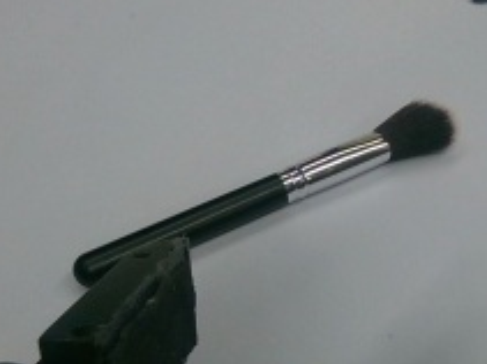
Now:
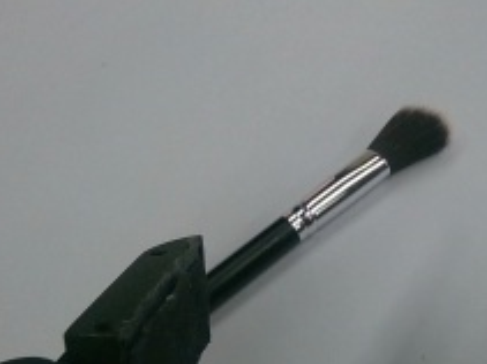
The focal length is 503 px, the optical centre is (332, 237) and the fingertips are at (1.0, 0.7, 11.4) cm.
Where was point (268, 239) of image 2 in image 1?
[254, 192]
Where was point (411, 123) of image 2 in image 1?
[420, 114]
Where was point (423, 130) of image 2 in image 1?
[430, 123]
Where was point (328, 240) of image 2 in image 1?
[320, 209]
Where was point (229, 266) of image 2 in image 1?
[207, 209]
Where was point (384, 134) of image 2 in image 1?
[391, 120]
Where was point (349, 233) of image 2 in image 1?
[344, 210]
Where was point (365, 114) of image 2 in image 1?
[372, 104]
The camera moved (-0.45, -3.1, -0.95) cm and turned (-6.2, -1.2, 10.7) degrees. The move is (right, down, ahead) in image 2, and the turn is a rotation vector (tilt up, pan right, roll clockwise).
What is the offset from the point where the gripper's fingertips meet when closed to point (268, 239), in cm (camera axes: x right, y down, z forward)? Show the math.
Same point in image 1: (254, 192)
Lens distortion: small
Corrected for the turn = (254, 192) rotated by (6.2, 1.2, -10.7) degrees = (252, 152)
Parallax in y = 152 − 239 = -87 px
Pixels from centre = 152 − 237 = -85 px
Depth = (focal length × move down − pixels from centre × move ahead) ÷ parallax = (503 × (-3.1) − (-85) × (-0.95)) ÷ (-87) = (-1559.3 − 80.75) ÷ (-87) = -1640.05 ÷ (-87) = 18.9 cm
Right of the camera = (x − centre x) × depth ÷ focal length = (268 − 332) × 18.9 ÷ 503 = -2.4 cm
Down from the camera = (y − centre y) × depth ÷ focal length = (239 − 237) × 18.9 ÷ 503 = 0.1 cm
From the fingertips = (right, down, depth) − fingertips = (-2.4, 0.1, 18.9) − (1.0, 0.7, 11.4) = (-3.4, -0.6, 7.5) cm
Between the fingers? no
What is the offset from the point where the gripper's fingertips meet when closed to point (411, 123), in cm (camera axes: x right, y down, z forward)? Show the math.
Same point in image 1: (420, 114)
Lens distortion: small
Corrected for the turn = (420, 114) rotated by (6.2, 1.2, -10.7) degrees = (404, 38)
Parallax in y = 38 − 123 = -85 px
Pixels from centre = 38 − 237 = -199 px
Depth = (focal length × move down − pixels from centre × move ahead) ÷ parallax = (503 × (-3.1) − (-199) × (-0.95)) ÷ (-85) = (-1559.3 − 189.05) ÷ (-85) = -1748.35 ÷ (-85) = 20.6 cm
Right of the camera = (x − centre x) × depth ÷ focal length = (411 − 332) × 20.6 ÷ 503 = 3.2 cm
Down from the camera = (y − centre y) × depth ÷ focal length = (123 − 237) × 20.6 ÷ 503 = -4.7 cm
From the fingertips = (right, down, depth) − fingertips = (3.2, -4.7, 20.6) − (1.0, 0.7, 11.4) = (2.2, -5.4, 9.2) cm
Between the fingers? no
